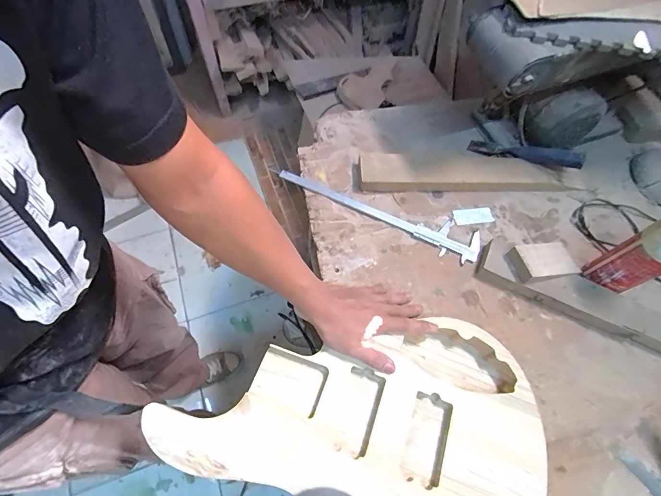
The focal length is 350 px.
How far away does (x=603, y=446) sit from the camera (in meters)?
0.496

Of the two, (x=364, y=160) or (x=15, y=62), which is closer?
(x=15, y=62)

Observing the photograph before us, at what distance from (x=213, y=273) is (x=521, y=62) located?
113.7 cm

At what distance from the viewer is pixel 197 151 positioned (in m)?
0.304

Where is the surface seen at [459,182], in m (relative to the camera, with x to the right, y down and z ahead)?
(0.243, -0.124, 0.670)

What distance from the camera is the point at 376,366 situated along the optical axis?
474 mm

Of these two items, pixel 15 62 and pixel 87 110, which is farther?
pixel 87 110

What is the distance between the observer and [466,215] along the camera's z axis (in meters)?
0.665

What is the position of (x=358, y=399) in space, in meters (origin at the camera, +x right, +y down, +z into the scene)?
(0.038, 0.206, 0.484)

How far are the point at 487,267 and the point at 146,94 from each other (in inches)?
21.14

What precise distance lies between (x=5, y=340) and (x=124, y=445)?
389 mm

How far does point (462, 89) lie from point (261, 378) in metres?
1.233

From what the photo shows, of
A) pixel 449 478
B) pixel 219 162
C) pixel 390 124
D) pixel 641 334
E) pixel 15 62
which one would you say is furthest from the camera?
pixel 390 124

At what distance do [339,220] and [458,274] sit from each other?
22.8 centimetres

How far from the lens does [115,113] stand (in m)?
0.233

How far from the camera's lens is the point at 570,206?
69.2 cm

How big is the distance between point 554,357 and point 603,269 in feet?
0.537

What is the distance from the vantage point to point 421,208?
2.202 feet

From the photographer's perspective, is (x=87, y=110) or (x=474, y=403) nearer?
(x=87, y=110)

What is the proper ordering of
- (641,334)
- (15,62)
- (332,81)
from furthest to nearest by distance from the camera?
(332,81)
(641,334)
(15,62)

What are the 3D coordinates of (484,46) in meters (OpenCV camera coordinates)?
(0.227, -0.297, 0.523)

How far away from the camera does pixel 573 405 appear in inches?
20.54

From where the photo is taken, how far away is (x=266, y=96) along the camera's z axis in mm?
1595
